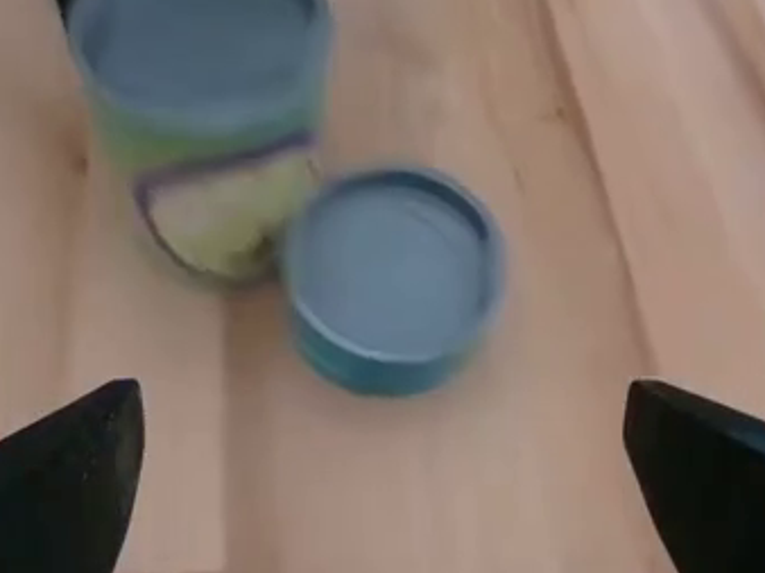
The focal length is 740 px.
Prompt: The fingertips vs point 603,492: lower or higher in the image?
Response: Higher

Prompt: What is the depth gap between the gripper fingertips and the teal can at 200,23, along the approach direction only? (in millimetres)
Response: About 108 millimetres

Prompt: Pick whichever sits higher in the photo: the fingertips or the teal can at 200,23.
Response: The teal can at 200,23

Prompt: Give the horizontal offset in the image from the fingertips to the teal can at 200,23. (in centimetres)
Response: Left: 4.4 centimetres

